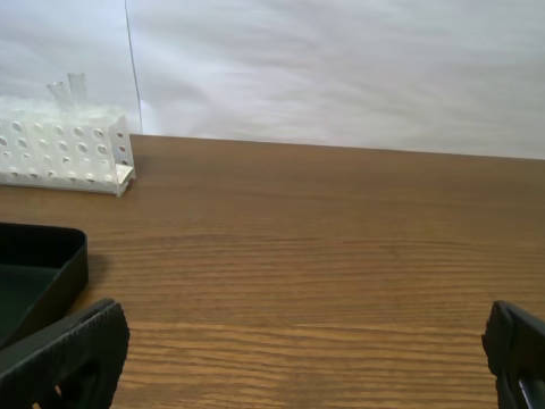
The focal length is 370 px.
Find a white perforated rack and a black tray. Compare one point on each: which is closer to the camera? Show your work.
White perforated rack: pixel (27, 143), depth ≈ 41.5 cm
Black tray: pixel (15, 265), depth ≈ 33.6 cm
Depths: 33.6 < 41.5
Closer: black tray
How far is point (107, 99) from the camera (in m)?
0.578
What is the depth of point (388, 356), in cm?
29.8
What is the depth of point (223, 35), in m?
0.540
